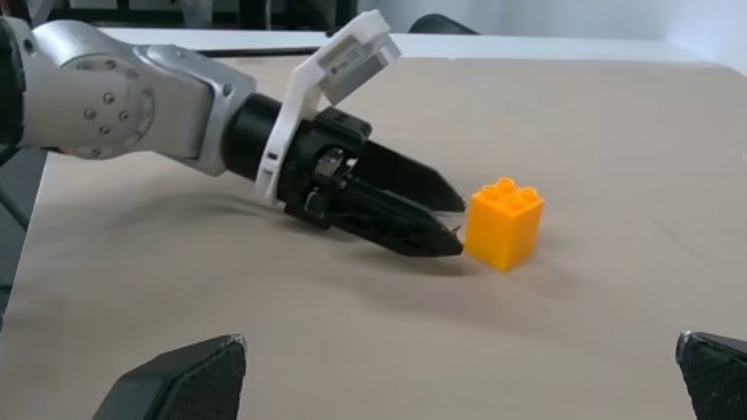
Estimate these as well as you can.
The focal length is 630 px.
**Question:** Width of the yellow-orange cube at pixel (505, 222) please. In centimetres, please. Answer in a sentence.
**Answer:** The yellow-orange cube at pixel (505, 222) is approximately 4.5 centimetres in width.

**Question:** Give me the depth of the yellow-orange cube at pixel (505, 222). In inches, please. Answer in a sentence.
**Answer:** The camera sees the yellow-orange cube at pixel (505, 222) at a depth of 13.7 inches.

